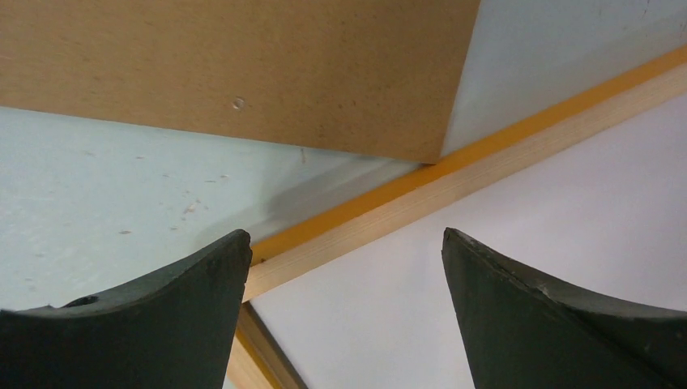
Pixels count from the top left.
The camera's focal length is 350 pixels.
Query: What's the z-distance of the surface at (x=657, y=193) from the camera? (Unit: centimeters)
Result: 21.2 cm
Query: Straight-line distance, the surface at (x=87, y=44) to the surface at (x=657, y=193)? (Unit: centimeters)
Result: 30.1 cm
Query: Of the surface at (x=38, y=156) and the surface at (x=619, y=183), which one is farther from the camera?
Result: The surface at (x=619, y=183)
Query: The surface at (x=620, y=250) — depth? (Unit: centimeters)
Result: 22.1 cm
Query: How far is the surface at (x=87, y=44) from where the picture was taken? (Unit: centimeters)
Result: 12.2 cm
Query: Looking at this photo, what's the depth of the surface at (x=657, y=69)? (Unit: centimeters)
Result: 16.8 cm
Query: is the surface at (x=84, y=254) further away than 20 cm from cam
Result: No
